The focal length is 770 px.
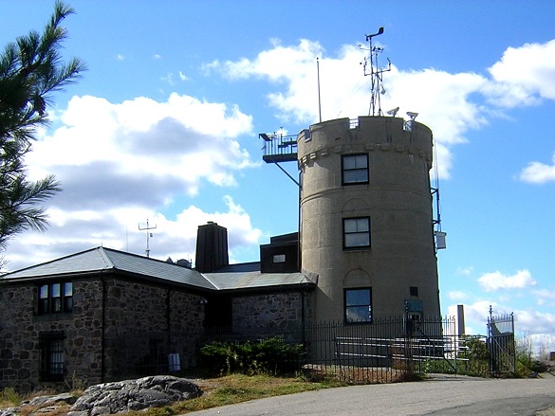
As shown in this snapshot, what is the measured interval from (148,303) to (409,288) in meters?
9.72

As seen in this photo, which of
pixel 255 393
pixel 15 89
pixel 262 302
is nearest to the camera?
pixel 15 89

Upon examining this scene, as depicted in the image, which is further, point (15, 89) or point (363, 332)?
point (363, 332)

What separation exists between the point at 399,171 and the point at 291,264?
19.3 feet

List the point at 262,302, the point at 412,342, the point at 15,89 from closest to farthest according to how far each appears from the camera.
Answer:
the point at 15,89
the point at 412,342
the point at 262,302

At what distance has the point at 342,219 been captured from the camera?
1174 inches

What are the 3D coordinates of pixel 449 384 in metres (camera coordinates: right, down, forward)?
(4.47, 4.59, 20.11)

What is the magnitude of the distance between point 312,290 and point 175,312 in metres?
5.23

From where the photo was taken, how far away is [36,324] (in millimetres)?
26911

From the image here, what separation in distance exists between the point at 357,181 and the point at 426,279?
465 centimetres

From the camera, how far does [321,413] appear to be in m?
15.5

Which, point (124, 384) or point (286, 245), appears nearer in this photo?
point (124, 384)

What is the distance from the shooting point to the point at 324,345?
28187 millimetres

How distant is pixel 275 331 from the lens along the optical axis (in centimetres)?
2911

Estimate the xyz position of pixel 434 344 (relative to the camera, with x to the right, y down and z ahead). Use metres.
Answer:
(5.43, 4.71, 26.64)

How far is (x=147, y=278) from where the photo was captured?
27.0 m

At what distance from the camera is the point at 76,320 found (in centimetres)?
2600

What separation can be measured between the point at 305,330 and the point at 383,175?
663cm

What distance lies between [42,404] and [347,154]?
1481cm

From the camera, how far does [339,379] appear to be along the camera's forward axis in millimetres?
22218

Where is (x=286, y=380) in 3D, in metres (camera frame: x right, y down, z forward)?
(0.25, 4.94, 22.15)

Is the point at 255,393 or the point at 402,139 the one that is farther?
the point at 402,139

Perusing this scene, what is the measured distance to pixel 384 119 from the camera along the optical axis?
30.1m
